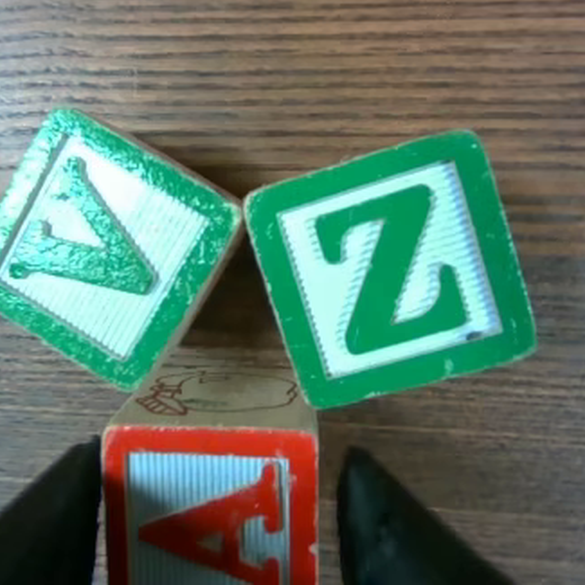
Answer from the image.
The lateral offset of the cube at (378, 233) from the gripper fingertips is 20 millimeters right.
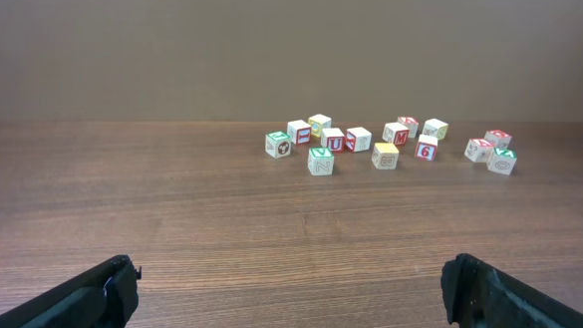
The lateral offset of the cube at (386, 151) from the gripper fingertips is 137 millimeters right.
